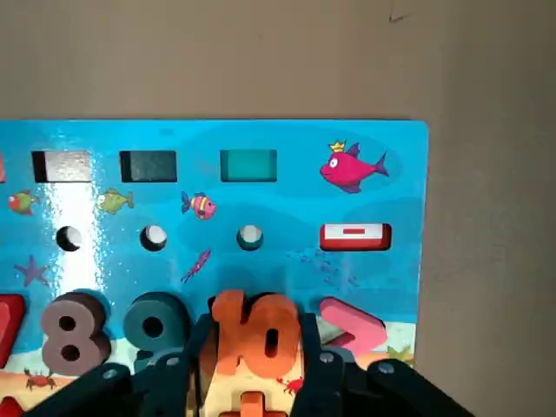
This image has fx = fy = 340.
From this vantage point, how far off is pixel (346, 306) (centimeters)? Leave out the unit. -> 16
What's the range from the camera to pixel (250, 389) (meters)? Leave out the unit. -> 0.17
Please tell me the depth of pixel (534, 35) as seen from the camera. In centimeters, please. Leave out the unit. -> 15
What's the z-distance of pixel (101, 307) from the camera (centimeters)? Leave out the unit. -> 16
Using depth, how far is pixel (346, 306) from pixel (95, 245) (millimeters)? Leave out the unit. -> 121
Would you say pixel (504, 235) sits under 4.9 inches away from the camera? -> no
